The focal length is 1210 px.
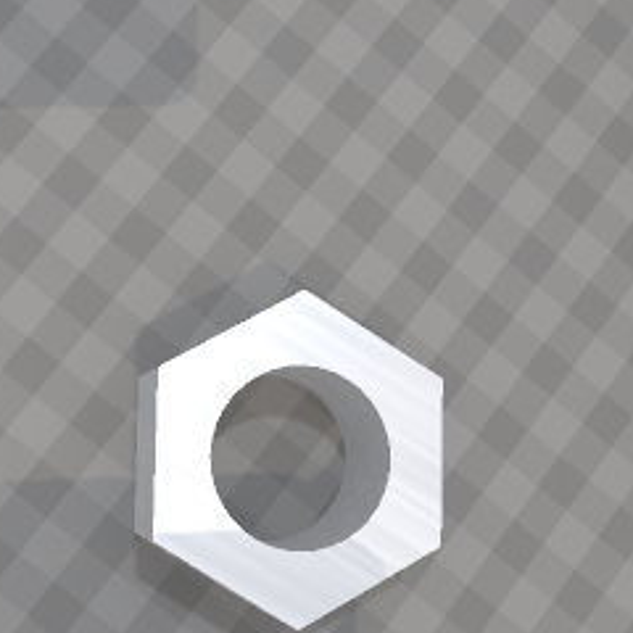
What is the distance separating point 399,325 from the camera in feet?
0.505

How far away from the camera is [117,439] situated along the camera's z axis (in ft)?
0.468

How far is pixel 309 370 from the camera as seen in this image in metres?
0.137

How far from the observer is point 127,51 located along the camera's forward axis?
149 mm

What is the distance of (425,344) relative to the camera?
155 mm

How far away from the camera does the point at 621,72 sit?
0.166 meters

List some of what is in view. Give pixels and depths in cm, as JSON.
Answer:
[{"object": "nut", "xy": [375, 478], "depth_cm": 13.8}]

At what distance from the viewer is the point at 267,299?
15.0 centimetres
